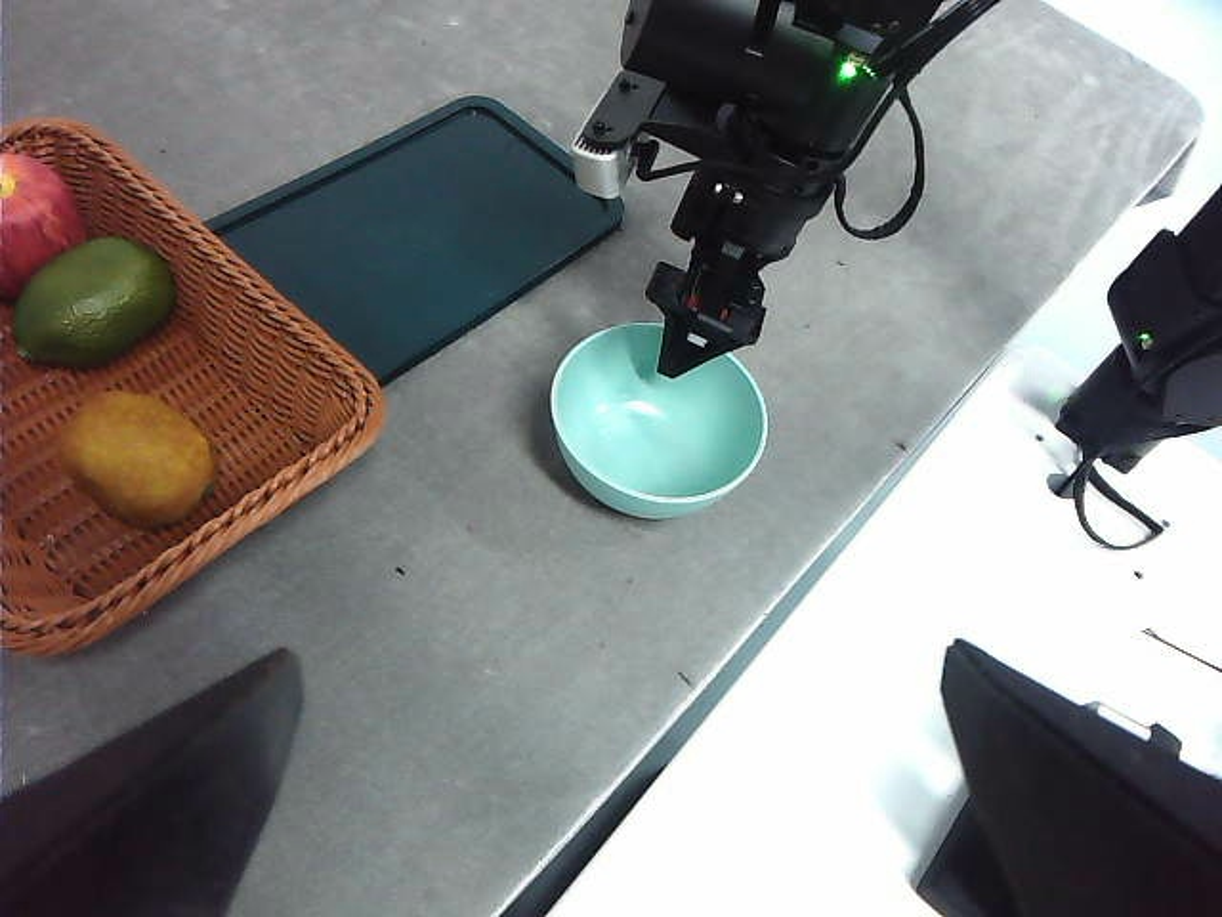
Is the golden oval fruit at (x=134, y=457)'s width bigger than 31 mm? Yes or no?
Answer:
Yes
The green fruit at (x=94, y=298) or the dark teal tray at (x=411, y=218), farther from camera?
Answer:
dark teal tray
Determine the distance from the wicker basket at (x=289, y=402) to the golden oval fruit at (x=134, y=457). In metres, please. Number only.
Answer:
0.083
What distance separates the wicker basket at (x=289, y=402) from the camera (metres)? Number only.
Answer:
0.462
